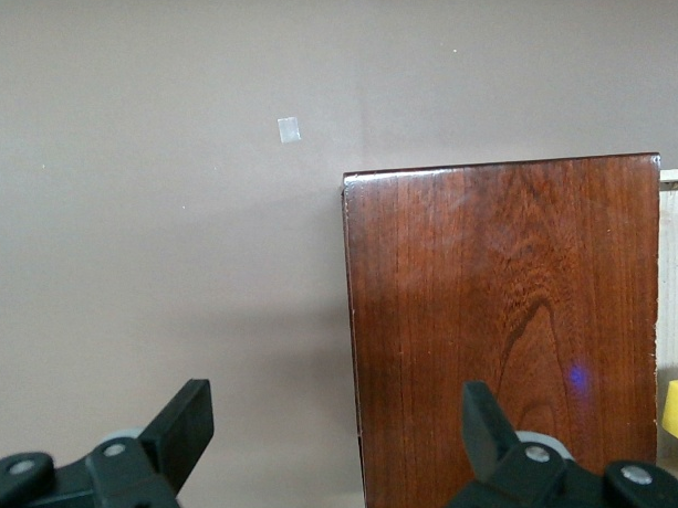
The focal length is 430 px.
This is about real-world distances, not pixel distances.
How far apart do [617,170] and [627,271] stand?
0.08 meters

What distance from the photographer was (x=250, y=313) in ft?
1.84

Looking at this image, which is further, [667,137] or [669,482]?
[667,137]

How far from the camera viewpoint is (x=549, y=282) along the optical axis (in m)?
0.35

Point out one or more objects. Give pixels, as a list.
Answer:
- yellow block [676,410]

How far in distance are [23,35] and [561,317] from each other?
67.6 centimetres

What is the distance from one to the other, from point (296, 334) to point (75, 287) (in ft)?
0.97

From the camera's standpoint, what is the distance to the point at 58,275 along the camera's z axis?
553 millimetres

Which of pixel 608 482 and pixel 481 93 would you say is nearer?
pixel 608 482

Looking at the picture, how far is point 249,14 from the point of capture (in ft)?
1.72

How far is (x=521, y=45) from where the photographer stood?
53.4 centimetres

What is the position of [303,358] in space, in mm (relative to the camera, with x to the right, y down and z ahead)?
(-47, 139, 570)

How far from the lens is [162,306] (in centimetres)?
55.9

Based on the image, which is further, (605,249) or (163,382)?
(163,382)

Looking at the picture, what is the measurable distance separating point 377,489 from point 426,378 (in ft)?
0.35

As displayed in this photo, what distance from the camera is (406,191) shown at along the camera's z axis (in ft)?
1.12

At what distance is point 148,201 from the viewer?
0.55 meters

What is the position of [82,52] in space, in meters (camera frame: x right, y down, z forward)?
(-0.317, -0.249, 0.524)
